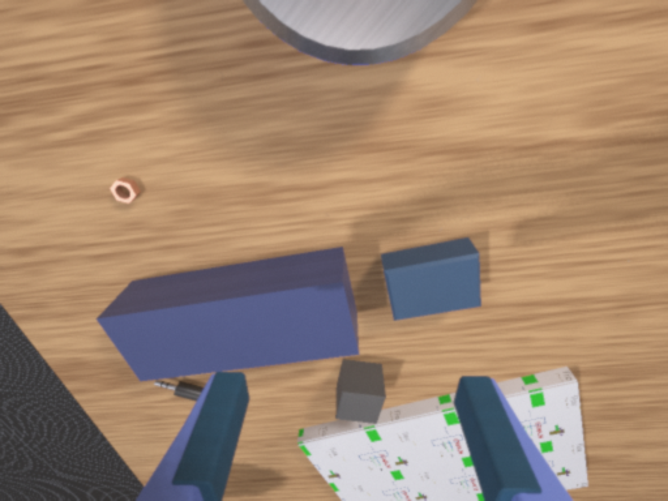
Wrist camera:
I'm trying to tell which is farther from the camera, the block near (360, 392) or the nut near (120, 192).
the block
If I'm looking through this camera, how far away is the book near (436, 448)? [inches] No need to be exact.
9 inches
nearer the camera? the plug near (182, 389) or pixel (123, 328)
pixel (123, 328)
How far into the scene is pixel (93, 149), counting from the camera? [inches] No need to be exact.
6 inches
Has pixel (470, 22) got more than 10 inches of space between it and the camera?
no
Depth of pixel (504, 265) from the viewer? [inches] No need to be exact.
7 inches
